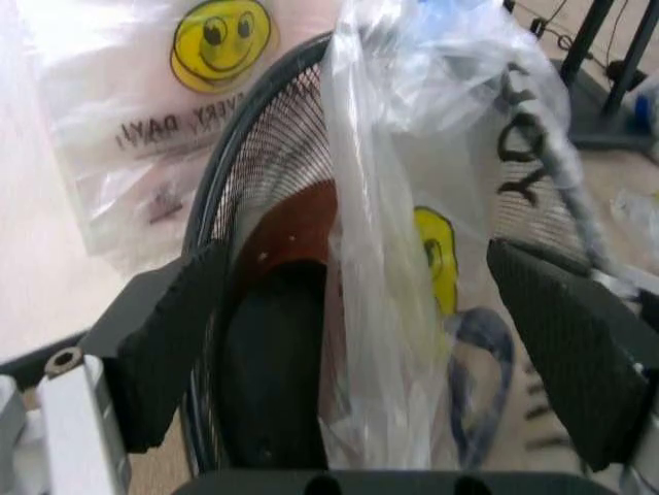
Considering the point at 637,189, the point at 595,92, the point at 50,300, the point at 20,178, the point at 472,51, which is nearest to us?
the point at 472,51

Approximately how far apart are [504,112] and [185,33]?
277mm

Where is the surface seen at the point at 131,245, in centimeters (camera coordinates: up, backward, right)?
(0.5, -35.9, -21.3)

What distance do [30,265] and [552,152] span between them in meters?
0.53

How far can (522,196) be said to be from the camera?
21.4 centimetres

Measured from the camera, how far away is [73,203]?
0.31 meters

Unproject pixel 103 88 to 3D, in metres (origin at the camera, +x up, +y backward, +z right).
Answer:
(0.109, -0.293, -0.199)

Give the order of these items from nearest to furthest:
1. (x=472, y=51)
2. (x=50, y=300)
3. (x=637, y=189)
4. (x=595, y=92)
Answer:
(x=472, y=51) → (x=50, y=300) → (x=637, y=189) → (x=595, y=92)

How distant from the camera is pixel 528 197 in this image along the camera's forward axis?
0.694 feet

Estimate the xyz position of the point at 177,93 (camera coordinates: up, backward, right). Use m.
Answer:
(0.117, -0.328, -0.149)

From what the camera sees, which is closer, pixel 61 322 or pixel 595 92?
pixel 61 322

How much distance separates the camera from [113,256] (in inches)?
13.84

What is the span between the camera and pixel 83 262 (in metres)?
0.43

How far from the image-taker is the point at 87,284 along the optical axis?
1.462 feet

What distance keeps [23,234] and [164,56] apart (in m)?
0.24

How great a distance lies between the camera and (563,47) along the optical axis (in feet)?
5.01

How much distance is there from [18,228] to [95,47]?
20.4 centimetres

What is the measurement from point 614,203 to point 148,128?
1112 millimetres

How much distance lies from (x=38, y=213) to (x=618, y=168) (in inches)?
54.41

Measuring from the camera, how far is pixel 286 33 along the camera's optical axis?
1.226 feet

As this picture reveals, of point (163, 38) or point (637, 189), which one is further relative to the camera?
point (637, 189)

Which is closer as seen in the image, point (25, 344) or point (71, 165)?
point (71, 165)

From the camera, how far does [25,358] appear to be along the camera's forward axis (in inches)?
17.83
